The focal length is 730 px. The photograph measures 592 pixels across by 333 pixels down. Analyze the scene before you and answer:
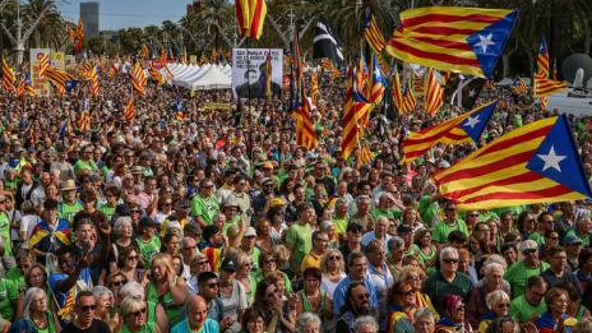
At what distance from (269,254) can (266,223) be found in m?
1.29

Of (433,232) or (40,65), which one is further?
(40,65)

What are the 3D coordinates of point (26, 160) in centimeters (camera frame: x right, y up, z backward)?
(-524, 13, -1432)

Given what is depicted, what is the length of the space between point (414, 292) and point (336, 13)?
51.3m

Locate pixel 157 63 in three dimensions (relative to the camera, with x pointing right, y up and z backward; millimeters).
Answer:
(-10070, 7527, -53425)

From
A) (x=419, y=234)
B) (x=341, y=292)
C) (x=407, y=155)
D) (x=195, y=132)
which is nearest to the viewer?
(x=341, y=292)

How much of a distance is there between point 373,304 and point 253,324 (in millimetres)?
1407

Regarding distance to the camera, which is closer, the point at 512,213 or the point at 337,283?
the point at 337,283

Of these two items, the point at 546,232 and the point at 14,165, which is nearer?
the point at 546,232

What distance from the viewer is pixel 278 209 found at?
9.25 metres

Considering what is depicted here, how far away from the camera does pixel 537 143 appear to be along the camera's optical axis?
7.46m

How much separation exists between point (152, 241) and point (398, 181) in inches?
224

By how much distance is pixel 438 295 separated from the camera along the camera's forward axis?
6.87 meters

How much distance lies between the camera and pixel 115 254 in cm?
772

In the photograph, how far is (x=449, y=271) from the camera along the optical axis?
6.93m

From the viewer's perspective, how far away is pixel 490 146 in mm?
8018

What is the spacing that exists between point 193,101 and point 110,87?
21.9m

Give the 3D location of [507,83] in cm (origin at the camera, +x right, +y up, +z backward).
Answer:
(1698, 667, -5871)

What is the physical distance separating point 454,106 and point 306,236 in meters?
18.8

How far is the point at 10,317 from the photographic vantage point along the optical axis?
715cm

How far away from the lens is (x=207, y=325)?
5931 millimetres

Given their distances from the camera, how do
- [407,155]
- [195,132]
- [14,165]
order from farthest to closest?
[195,132] > [14,165] > [407,155]

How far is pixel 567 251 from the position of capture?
7950mm
